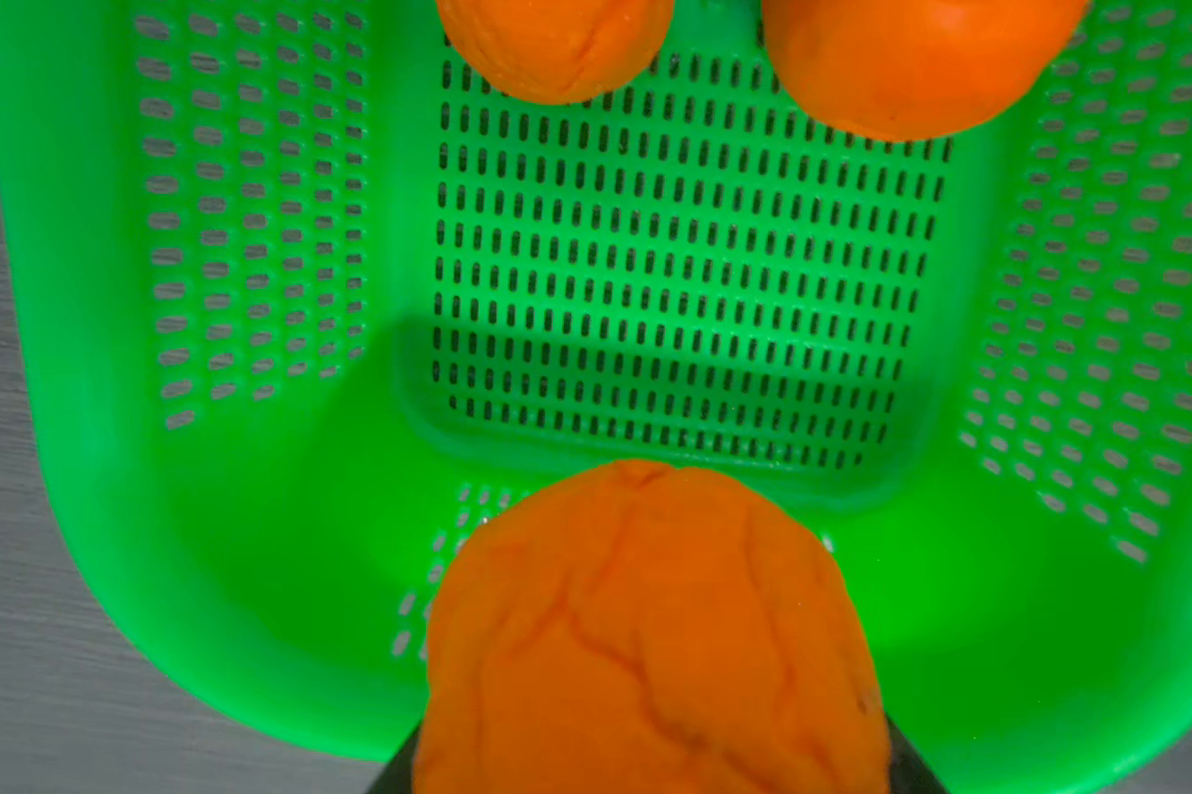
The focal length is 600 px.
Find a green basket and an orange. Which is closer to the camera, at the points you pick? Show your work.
Green basket: at (385, 293), depth ≈ 20.4 cm
Orange: at (600, 732), depth ≈ 5.6 cm
Compare the depths: 5.6 < 20.4
Answer: orange
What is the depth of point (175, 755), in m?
0.260
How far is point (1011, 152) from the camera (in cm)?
19.3
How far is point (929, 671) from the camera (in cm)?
16.8
